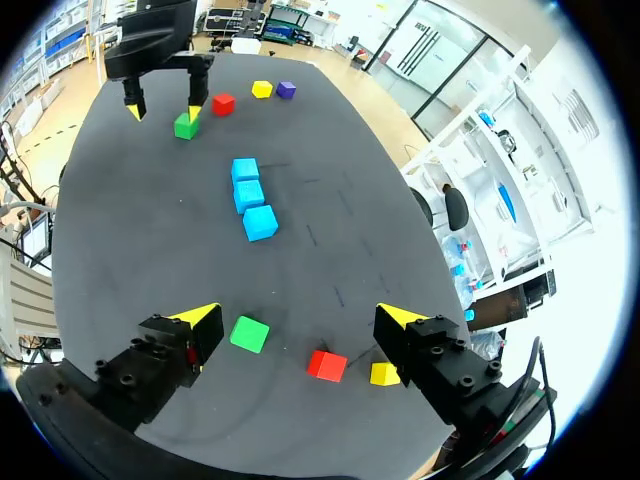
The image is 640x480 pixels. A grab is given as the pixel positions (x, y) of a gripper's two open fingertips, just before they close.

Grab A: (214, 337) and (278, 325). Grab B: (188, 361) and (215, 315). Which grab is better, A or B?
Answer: A

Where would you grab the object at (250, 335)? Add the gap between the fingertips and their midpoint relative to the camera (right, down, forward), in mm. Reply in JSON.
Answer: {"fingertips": [[223, 322], [269, 342]], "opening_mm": 53, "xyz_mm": [-62, 105, 198]}

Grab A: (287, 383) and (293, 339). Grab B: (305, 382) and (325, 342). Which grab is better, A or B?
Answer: B

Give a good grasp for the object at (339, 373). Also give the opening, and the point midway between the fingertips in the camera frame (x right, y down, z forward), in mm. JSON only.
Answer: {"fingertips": [[319, 384], [325, 343]], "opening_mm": 53, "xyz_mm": [19, 153, 212]}

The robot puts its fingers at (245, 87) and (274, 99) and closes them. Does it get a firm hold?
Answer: Yes

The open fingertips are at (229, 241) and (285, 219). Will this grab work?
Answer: Yes

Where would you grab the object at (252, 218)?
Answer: [[225, 229], [289, 229]]

